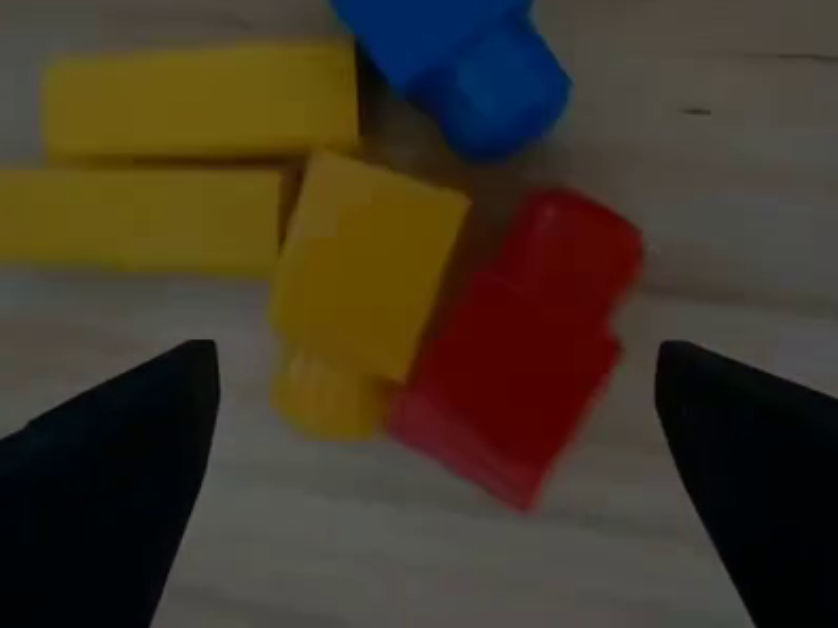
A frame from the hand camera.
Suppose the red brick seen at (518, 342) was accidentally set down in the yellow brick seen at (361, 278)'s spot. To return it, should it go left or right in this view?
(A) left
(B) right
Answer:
B
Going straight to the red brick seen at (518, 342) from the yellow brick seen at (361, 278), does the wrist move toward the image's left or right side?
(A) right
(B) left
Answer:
A
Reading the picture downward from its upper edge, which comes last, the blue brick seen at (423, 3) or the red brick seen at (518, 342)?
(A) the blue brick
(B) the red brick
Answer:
B
